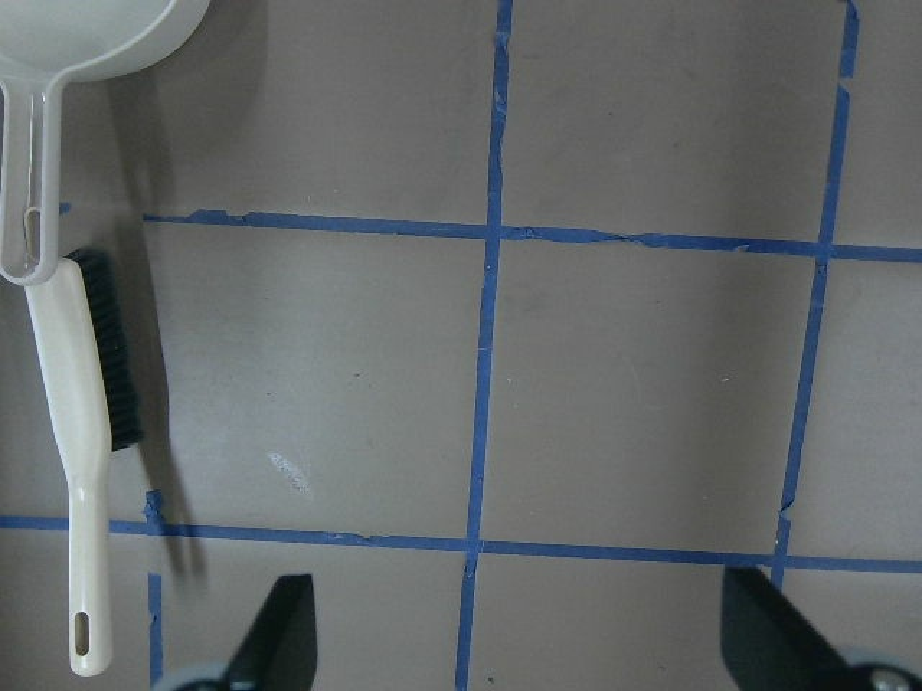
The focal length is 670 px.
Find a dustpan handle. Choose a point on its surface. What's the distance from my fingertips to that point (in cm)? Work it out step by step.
Where the fingertips would meet: at (513, 586), depth ≈ 16.0 cm
Dustpan handle: at (30, 176), depth ≈ 40.1 cm
Forward = object depth - fingertip depth = 40.1 - 16.0 = 24.1 cm
Right of the fingertips ≈ -27.2 cm
Down from the fingertips ≈ -16.0 cm
Straight-line distance = sqrt(forward^2 + right^2 + down^2) = sqrt(24.1^2 + (-27.2)^2 + (-16.0)^2) = 39.7 cm
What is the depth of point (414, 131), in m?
0.466
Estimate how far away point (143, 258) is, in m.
0.482
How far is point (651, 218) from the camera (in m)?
0.475
